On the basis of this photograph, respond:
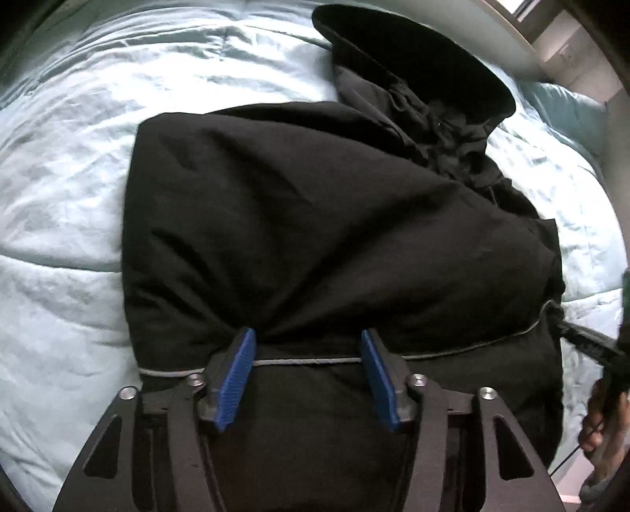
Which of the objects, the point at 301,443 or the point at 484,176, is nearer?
the point at 301,443

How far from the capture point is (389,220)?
4.68 inches

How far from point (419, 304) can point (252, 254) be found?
0.086 meters

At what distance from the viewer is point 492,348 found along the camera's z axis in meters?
0.115

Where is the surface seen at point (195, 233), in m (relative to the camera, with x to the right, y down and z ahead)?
(-0.055, -0.017, 0.106)

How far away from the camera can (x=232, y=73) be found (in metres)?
0.170

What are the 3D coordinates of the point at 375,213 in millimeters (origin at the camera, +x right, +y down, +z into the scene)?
(33, -27, 116)

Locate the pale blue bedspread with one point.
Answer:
[59,236]

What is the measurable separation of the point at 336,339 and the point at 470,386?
8.4 cm

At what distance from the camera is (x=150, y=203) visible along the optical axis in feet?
0.340

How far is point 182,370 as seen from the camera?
0.097 m

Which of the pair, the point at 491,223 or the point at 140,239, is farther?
the point at 491,223

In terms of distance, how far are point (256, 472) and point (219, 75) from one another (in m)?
0.300

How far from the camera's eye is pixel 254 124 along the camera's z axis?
11.8 centimetres

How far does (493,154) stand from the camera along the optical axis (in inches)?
11.12

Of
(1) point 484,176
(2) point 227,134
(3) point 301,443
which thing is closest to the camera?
(3) point 301,443

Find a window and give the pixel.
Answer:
[528,12]

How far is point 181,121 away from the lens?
0.364 feet

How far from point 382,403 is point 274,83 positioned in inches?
9.81

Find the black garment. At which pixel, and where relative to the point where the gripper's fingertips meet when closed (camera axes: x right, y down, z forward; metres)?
[315,217], offset (0.002, -0.059, -0.016)
